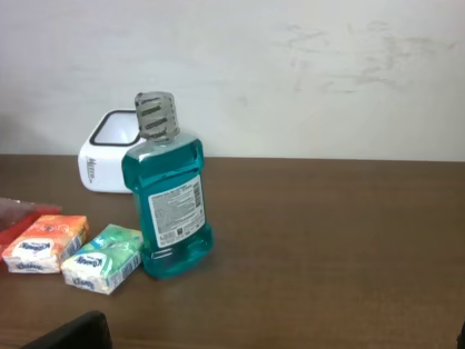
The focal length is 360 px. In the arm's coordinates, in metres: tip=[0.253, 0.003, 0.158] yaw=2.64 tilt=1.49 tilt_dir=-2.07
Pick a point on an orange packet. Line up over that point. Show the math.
Orange packet: at (52, 239)
Where the gripper would land: below the image
Offset right in the image ~ -0.239 m
Offset up in the image ~ 0.235 m
Image right, in the arm's axes = (cos(yaw), sin(yaw)) = (cos(2.64), sin(2.64)) = (-0.877, 0.481)
Image up, in the arm's axes = (-sin(yaw), cos(yaw)) = (-0.481, -0.877)
Move = offset right * image right + offset up * image up = -0.239 * (-0.877, 0.481) + 0.235 * (-0.481, -0.877) = (0.097, -0.321) m
New position = tip + move = (0.253, 0.003) + (0.097, -0.321) = (0.350, -0.318) m
Distance to move = sqrt(0.097**2 + (-0.321)**2) = 0.335 m
Lined up already (within 0.02 m)? 0.335 >= 0.02, so no
